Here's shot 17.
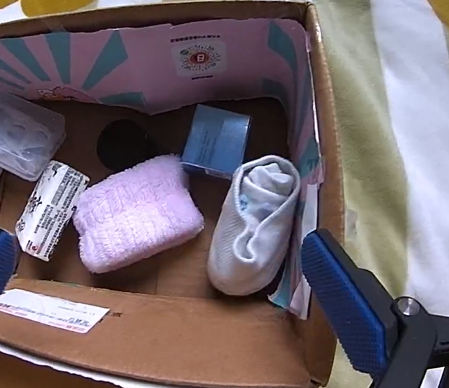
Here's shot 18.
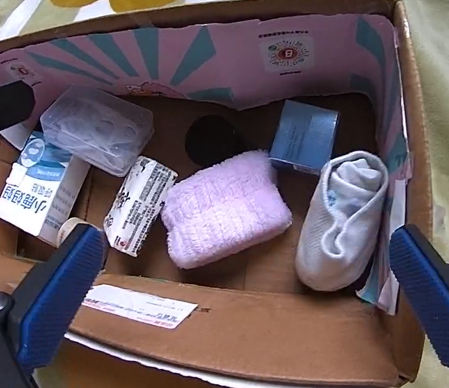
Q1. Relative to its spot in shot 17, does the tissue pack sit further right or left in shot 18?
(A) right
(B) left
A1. (A) right

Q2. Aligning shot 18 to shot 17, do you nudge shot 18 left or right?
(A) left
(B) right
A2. (A) left

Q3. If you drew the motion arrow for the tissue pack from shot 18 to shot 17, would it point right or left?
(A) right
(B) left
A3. (B) left

